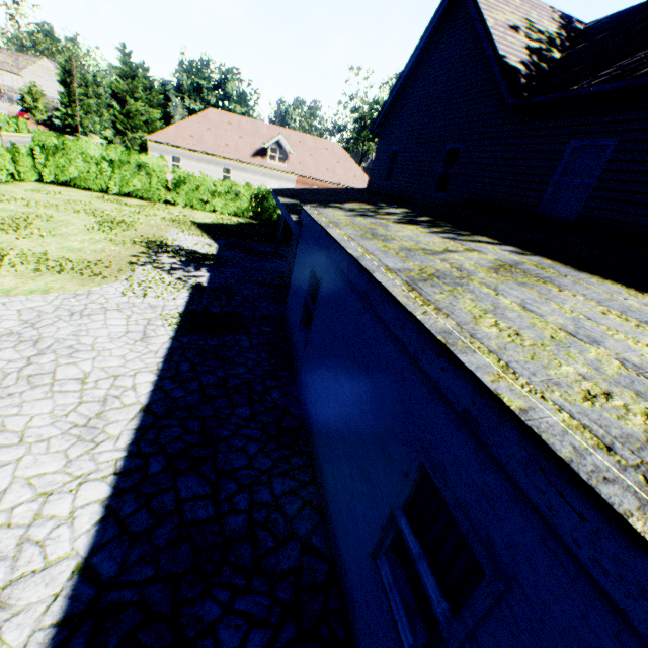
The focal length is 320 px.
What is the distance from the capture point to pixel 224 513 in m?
4.34

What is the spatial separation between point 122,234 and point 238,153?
24.8m

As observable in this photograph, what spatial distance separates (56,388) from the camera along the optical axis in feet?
18.5

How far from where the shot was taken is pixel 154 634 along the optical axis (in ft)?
10.3

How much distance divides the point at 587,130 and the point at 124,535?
10474mm

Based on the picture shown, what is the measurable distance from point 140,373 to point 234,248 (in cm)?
1065

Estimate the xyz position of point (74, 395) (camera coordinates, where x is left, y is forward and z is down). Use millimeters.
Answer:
(4300, 5582, 1230)

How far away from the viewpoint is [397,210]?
783cm

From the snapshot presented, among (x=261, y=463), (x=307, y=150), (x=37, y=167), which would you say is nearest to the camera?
(x=261, y=463)

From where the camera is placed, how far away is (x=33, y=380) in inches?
224

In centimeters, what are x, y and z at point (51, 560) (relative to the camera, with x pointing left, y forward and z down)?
(294, 349, 255)

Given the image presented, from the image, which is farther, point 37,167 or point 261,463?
point 37,167

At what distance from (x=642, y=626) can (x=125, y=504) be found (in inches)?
194

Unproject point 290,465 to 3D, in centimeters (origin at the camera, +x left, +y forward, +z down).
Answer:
(55, 527, 230)

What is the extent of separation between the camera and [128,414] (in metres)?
5.46

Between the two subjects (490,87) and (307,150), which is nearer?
(490,87)

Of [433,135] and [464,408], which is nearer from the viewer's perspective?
[464,408]

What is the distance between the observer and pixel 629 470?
135 cm

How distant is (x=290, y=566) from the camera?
394 cm

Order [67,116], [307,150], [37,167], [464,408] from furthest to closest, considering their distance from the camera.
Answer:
[67,116] → [307,150] → [37,167] → [464,408]

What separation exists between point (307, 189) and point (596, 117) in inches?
494

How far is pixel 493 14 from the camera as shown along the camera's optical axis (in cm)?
962

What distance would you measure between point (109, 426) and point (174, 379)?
151cm
